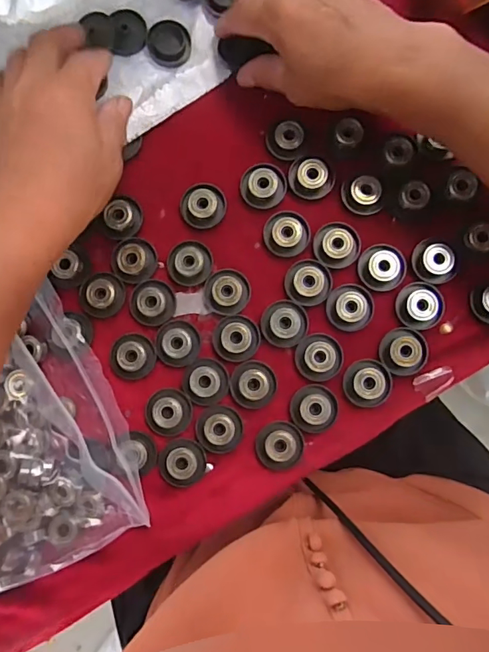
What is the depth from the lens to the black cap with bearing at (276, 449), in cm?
32.7
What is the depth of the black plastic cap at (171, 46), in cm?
34.8
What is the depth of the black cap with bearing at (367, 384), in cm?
32.9
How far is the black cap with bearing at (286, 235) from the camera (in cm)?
33.9
